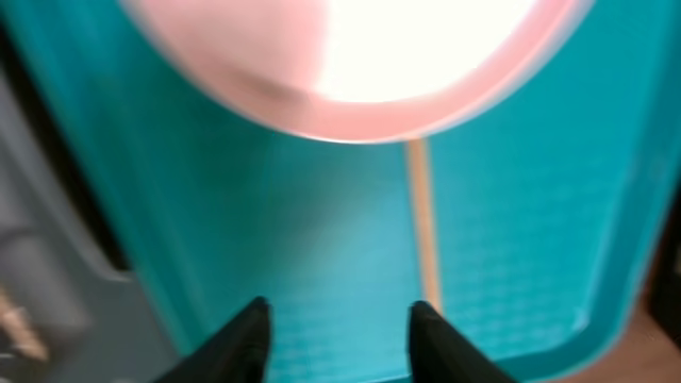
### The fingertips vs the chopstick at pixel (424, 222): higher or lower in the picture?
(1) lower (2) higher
(1) lower

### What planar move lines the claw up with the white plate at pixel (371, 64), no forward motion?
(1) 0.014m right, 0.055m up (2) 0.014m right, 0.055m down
(1) 0.014m right, 0.055m up

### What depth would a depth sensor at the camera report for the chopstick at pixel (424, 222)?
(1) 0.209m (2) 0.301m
(1) 0.209m

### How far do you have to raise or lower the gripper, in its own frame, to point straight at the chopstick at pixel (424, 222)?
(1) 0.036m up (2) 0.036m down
(2) 0.036m down

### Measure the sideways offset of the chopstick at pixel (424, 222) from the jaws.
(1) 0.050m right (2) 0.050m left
(1) 0.050m right

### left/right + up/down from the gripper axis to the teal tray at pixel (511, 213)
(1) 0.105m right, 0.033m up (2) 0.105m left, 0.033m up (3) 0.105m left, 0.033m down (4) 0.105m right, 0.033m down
(4) 0.105m right, 0.033m down

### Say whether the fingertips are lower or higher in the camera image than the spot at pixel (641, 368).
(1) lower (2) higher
(2) higher

